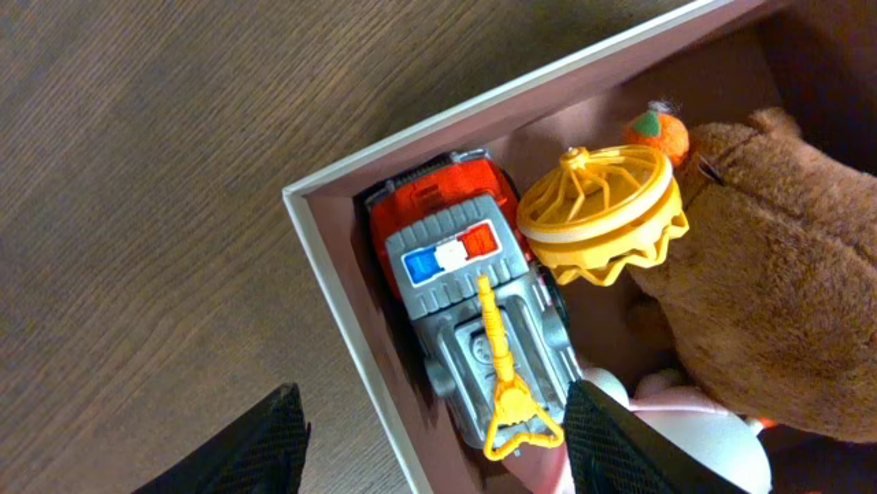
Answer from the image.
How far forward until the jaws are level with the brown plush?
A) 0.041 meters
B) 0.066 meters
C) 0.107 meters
A
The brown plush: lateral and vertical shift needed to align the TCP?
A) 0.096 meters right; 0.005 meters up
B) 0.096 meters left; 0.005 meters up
A
